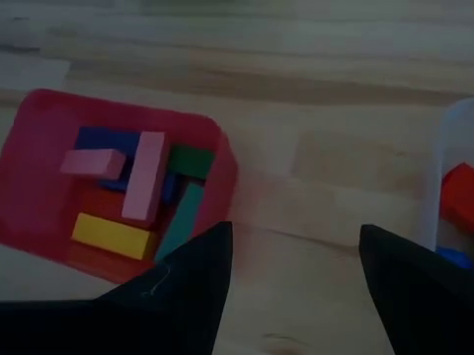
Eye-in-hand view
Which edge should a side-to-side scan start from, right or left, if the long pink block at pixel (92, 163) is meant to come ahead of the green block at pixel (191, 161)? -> Left
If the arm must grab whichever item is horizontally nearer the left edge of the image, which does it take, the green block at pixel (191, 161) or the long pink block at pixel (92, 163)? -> The long pink block
